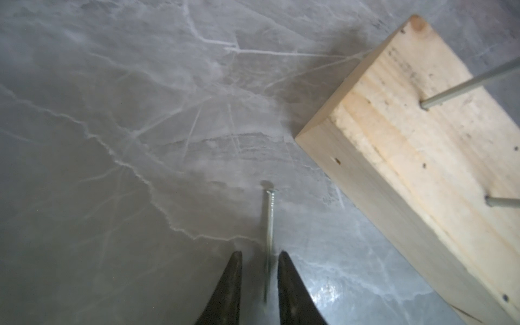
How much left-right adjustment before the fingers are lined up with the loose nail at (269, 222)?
0.6 cm to the right, roughly.
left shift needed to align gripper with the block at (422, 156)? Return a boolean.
false
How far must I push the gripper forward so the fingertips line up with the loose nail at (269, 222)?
About 1.7 cm, forward only.
